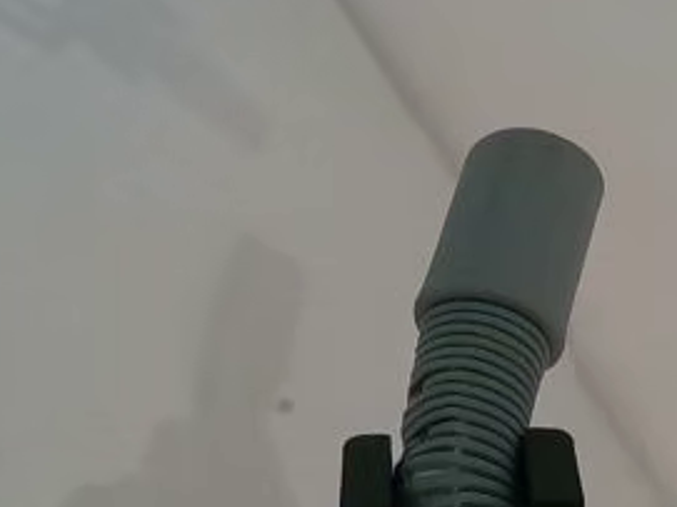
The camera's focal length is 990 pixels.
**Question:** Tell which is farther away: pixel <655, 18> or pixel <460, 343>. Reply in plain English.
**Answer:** Pixel <655, 18> is deeper.

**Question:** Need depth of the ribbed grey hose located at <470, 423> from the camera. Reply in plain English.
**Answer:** Its depth is about 6.3 inches.

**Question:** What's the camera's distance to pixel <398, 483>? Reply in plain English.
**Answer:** 6.3 inches.

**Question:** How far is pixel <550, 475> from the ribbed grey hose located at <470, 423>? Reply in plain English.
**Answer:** I get 0.6 inches.

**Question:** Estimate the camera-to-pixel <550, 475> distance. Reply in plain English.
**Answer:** Roughly 6.0 inches.

